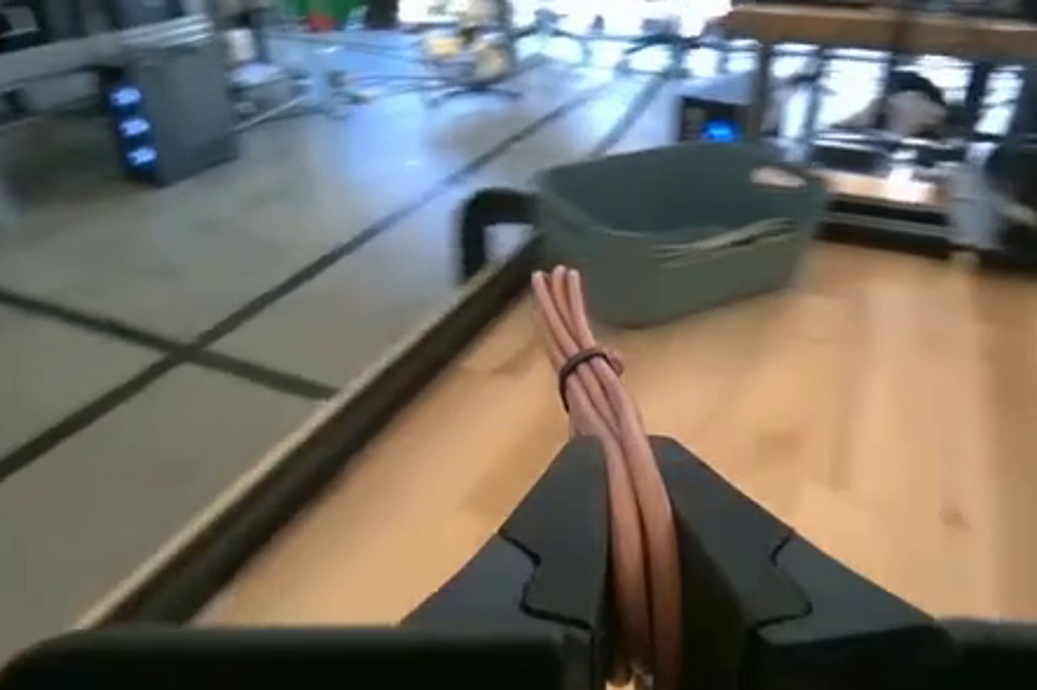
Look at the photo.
how wide would u say the teal bin is
Report lengths in millimeters. Roughly is fine. Digits only. Answer: 209
